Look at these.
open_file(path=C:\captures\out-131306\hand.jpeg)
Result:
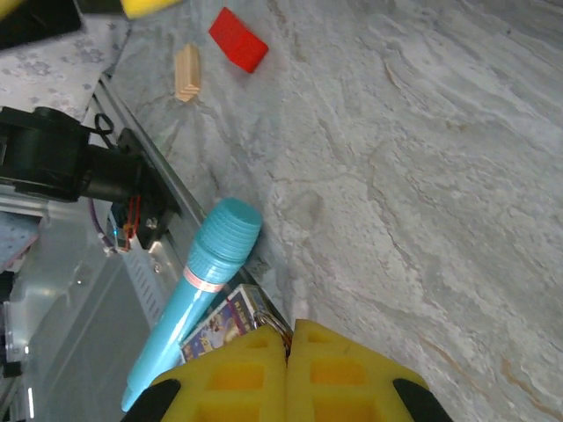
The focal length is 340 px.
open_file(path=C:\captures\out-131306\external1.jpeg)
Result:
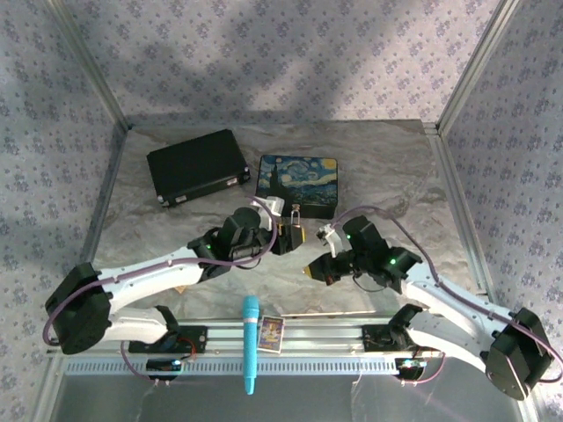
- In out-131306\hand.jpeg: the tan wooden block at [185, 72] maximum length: 6.7 centimeters
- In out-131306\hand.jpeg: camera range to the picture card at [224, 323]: 26.4 centimeters
